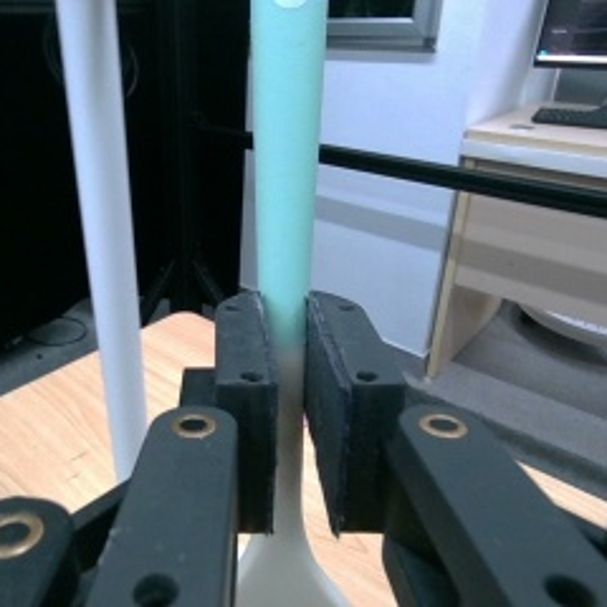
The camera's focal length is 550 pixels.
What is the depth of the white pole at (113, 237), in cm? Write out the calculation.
Real span ~ 1.8 cm
Endpoints: (85, 240), (132, 236)
Span in pixels = sqrt((132 - 85)**2 + (240 - 236)**2) = 47 px
Depth = focal length * real span / span in pixels = 550 * 1.8 / 47 = 21.1 cm
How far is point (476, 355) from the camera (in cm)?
173.2
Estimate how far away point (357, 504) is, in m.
0.081
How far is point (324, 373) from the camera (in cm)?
8.7
